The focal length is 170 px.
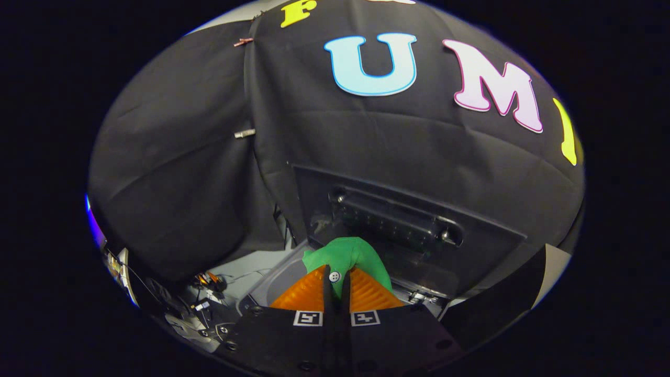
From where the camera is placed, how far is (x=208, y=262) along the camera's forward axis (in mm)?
752

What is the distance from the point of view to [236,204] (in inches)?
31.99

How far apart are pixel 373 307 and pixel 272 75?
2.910 ft

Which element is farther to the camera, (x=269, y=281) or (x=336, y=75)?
(x=336, y=75)

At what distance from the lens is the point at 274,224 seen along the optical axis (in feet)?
3.179

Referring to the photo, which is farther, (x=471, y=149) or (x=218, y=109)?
(x=218, y=109)

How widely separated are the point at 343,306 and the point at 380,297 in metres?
0.025

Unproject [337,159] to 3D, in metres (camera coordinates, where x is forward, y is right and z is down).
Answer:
(0.653, -0.005, -0.162)

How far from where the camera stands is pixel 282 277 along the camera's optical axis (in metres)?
0.313

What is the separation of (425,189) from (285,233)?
82.4cm

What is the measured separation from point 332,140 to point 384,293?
61.3 cm

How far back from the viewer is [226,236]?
32.16 inches

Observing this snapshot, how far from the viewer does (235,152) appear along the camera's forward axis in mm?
708

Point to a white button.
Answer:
(334, 277)

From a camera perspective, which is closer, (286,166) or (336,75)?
(336,75)

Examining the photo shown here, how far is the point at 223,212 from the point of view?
2.519 feet

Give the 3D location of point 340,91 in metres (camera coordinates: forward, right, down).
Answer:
(0.483, 0.006, -0.410)

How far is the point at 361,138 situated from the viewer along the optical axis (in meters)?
0.558
